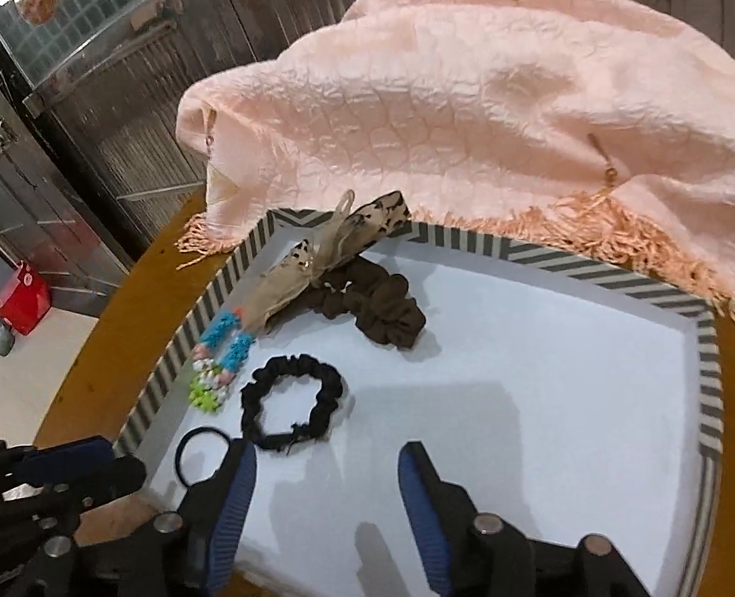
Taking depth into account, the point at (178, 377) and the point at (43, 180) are 121.9 cm apart.
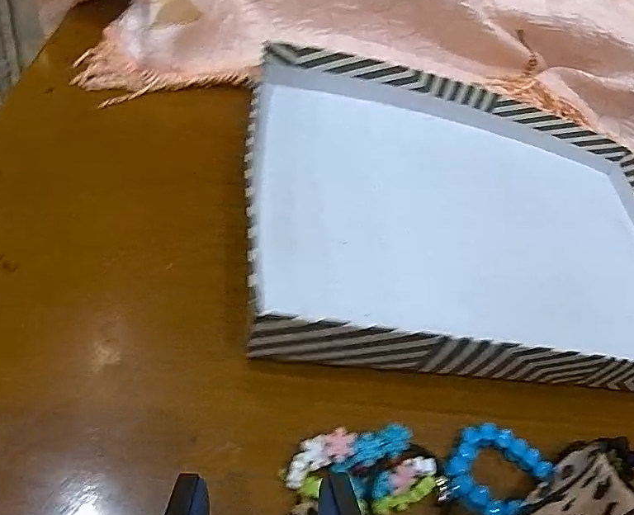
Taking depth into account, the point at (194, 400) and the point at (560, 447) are 18.6 cm apart.
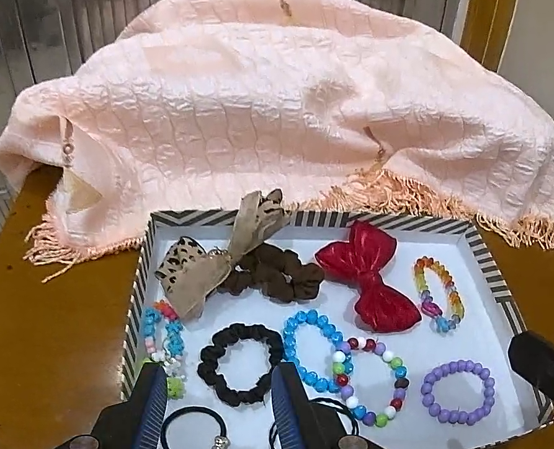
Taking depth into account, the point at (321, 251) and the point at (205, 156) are 16.9 cm apart.
